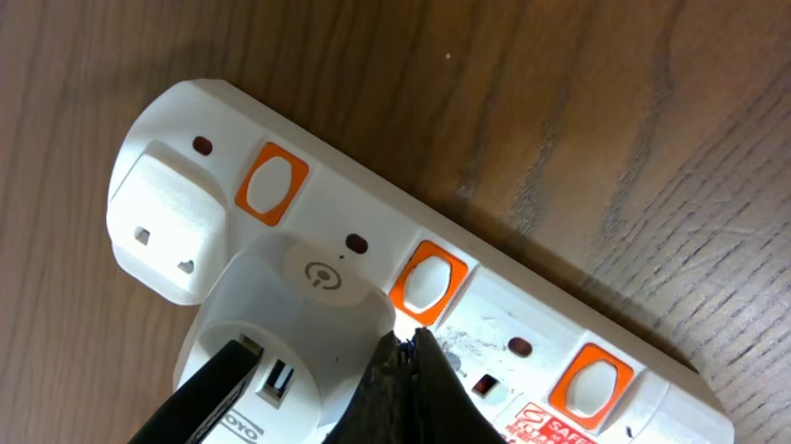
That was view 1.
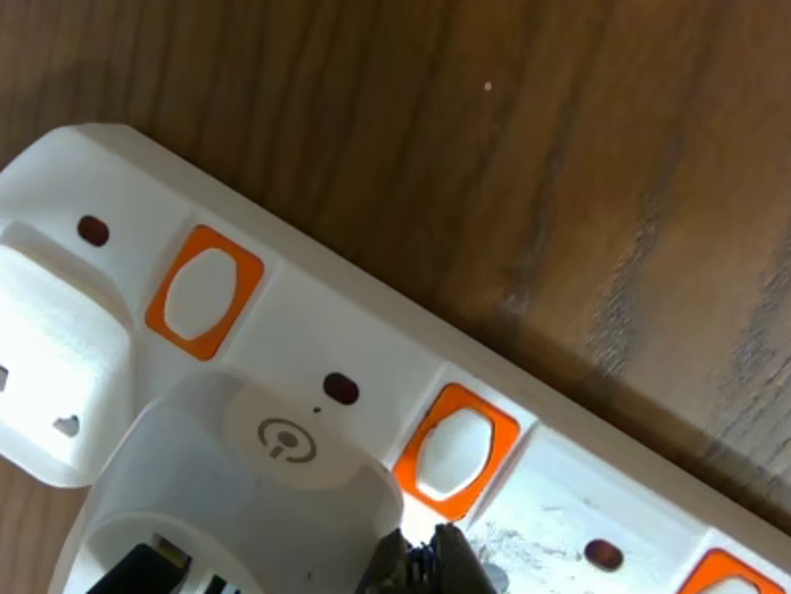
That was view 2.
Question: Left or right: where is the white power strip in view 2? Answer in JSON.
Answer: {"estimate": "left"}

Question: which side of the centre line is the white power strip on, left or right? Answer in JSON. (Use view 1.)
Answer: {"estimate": "left"}

